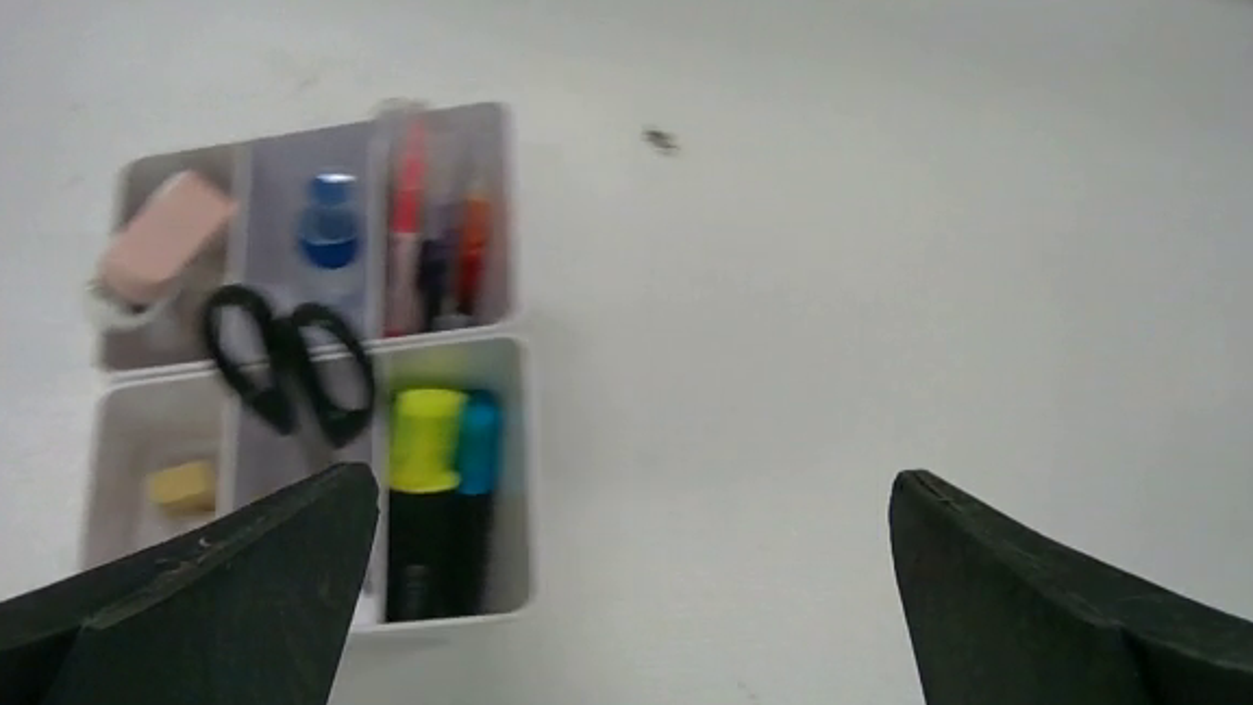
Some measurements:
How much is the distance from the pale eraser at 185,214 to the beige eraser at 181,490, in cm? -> 11.3 cm
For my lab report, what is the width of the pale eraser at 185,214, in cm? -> 2.3 cm
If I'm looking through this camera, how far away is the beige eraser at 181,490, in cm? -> 34.1 cm
